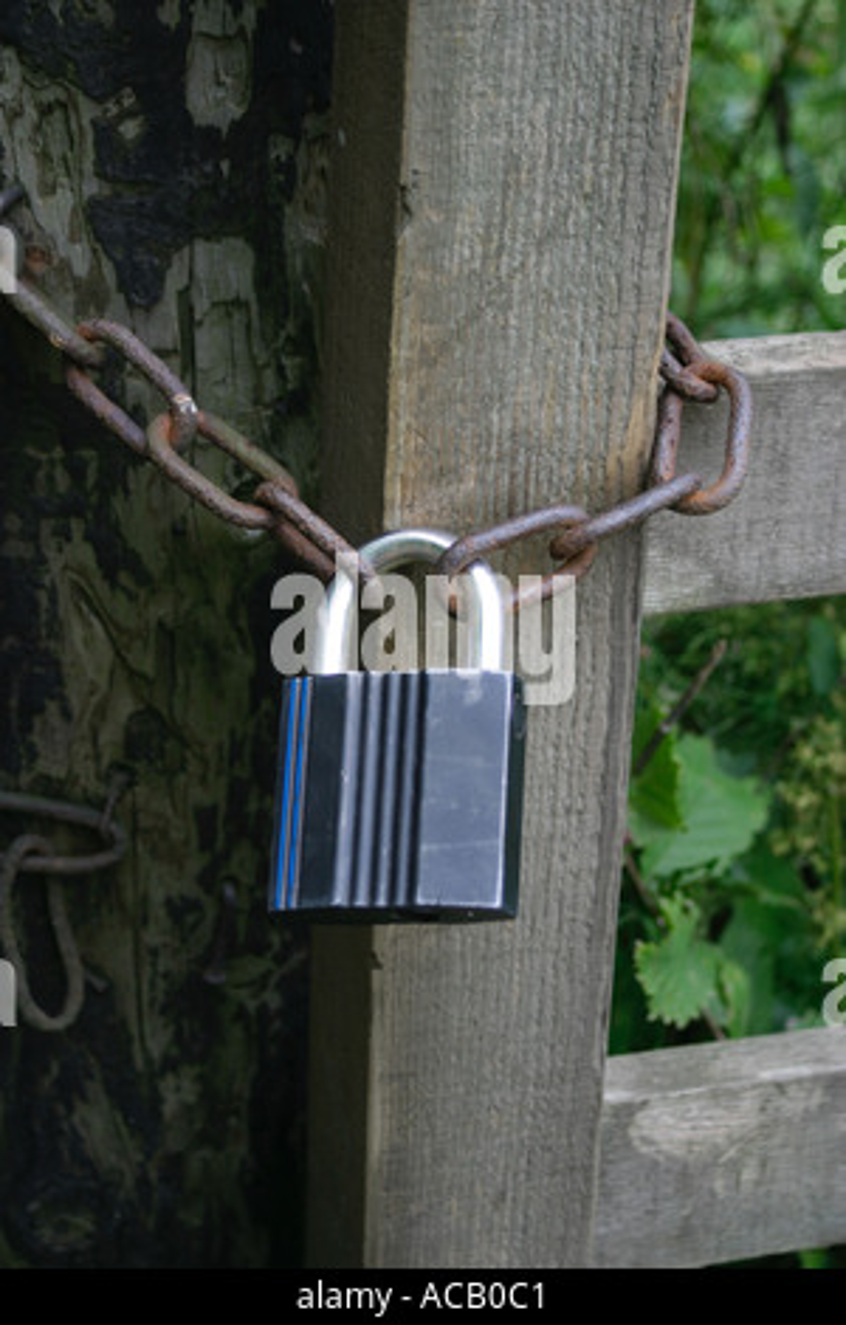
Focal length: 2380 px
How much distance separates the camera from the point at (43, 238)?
520 mm.
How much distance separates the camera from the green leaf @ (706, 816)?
784 mm.
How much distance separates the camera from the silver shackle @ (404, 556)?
500 mm.
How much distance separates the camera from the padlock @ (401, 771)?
480 mm.
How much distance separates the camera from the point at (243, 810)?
601 mm.
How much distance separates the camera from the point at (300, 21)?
509 mm.
